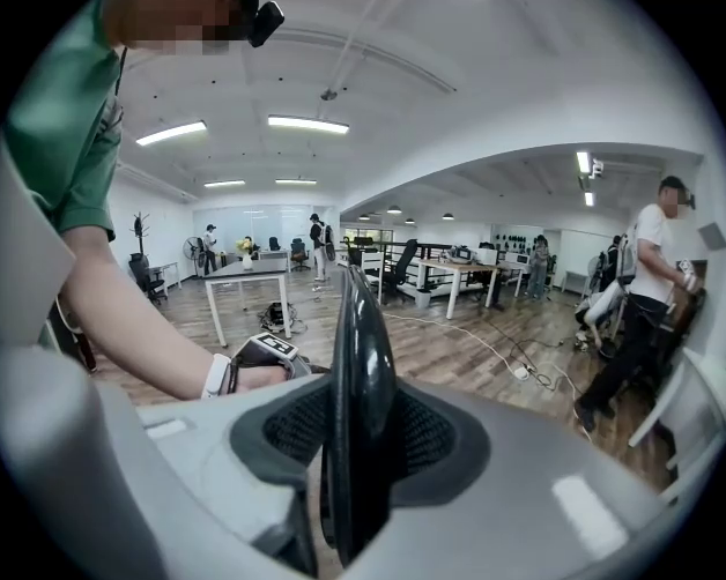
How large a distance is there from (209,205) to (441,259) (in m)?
7.21

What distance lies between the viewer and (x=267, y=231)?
5401 millimetres

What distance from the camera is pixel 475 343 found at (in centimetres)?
173.0

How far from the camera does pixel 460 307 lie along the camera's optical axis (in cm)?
277.5

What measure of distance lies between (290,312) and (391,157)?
12.318ft

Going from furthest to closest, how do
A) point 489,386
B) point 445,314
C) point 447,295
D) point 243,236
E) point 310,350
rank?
point 243,236, point 447,295, point 445,314, point 310,350, point 489,386

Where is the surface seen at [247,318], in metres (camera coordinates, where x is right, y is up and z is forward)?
(-1.678, -0.414, 2.249)

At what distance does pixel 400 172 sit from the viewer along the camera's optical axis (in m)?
3.12

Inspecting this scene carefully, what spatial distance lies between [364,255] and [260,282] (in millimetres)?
3311

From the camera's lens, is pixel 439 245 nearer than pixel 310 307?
No

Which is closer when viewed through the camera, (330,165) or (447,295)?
(447,295)

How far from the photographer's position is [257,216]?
16.941 feet

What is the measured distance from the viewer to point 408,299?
123.41 inches

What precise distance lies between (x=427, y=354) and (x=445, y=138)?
304.6 cm

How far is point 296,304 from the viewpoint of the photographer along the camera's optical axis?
2.85 metres

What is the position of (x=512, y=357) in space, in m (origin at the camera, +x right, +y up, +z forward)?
(1.560, -0.704, 1.415)

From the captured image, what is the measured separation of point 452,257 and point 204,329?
12.077 ft

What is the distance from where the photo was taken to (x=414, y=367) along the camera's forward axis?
1.42 m

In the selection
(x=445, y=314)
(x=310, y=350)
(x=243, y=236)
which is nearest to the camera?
(x=310, y=350)

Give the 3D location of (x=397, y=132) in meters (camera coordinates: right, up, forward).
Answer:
(0.732, 3.366, 2.919)

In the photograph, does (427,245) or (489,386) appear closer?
(489,386)

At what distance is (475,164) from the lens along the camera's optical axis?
6.008 feet

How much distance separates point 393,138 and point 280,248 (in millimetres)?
4722
